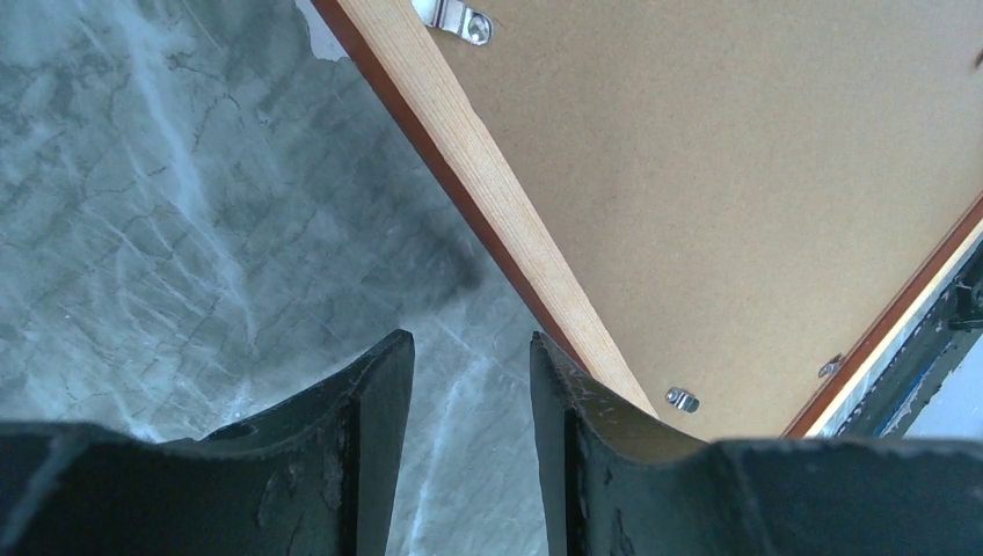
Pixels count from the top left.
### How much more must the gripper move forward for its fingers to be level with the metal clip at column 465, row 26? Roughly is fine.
2in

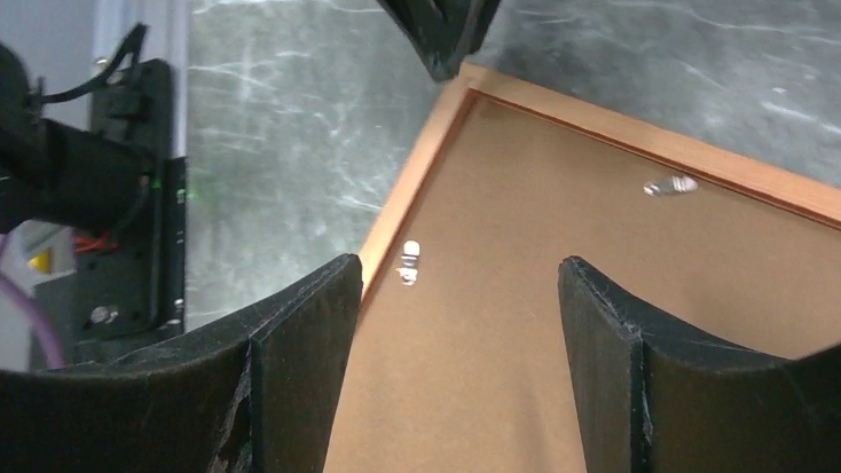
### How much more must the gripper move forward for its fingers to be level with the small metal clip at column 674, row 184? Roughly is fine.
3in

